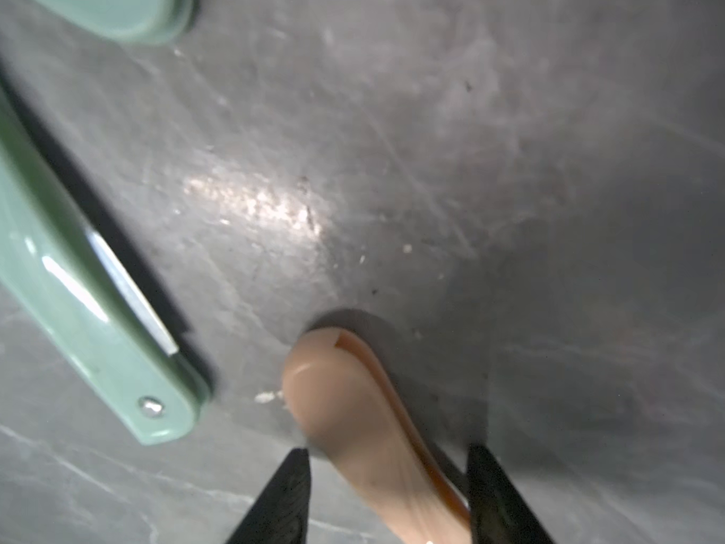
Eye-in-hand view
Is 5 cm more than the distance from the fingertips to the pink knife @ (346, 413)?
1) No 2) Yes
2) Yes
